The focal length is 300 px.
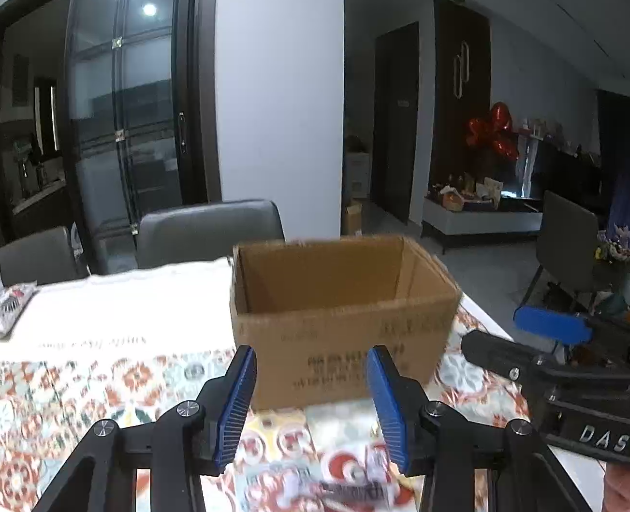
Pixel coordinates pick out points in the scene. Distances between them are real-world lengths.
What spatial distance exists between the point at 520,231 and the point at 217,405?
3178mm

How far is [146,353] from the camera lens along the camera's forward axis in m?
0.39

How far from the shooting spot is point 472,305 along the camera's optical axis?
500mm

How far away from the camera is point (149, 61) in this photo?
40.67 inches

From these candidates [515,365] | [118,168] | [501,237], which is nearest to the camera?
[515,365]

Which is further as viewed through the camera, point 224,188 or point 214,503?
point 224,188

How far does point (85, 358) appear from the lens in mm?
360

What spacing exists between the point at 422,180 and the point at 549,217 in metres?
1.51

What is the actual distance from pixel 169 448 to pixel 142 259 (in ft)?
2.30

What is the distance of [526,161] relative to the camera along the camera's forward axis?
2.54m

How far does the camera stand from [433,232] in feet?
8.24

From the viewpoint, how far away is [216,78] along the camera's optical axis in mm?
1086

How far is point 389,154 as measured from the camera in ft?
10.09

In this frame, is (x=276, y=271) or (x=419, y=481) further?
(x=276, y=271)

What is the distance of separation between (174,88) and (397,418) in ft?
4.92

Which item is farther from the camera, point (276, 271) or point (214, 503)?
point (276, 271)

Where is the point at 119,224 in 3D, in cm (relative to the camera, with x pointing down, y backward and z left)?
(-18.8, -135.0, 104.9)

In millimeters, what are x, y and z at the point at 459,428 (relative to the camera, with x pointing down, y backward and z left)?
(45, -63, -39)

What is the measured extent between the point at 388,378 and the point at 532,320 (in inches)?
5.44

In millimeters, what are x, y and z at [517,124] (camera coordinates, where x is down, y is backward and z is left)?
(-1397, -2323, -2073)

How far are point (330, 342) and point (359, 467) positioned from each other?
14.3cm

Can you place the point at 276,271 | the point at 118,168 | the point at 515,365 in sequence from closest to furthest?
1. the point at 515,365
2. the point at 276,271
3. the point at 118,168

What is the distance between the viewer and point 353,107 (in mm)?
3301
